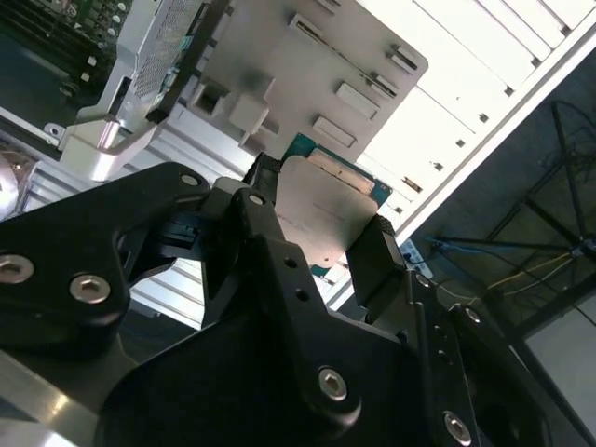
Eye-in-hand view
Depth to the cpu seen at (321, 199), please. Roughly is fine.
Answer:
About 6 inches.
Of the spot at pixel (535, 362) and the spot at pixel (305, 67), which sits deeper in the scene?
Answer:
It's the spot at pixel (535, 362).
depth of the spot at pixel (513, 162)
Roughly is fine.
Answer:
Somewhere near 52 inches.
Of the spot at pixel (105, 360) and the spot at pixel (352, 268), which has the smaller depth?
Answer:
The spot at pixel (105, 360), it seems.
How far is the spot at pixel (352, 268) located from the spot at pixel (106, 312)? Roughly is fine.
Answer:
It comes to 4 inches.
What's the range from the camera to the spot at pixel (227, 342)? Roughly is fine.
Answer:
3 inches, roughly.
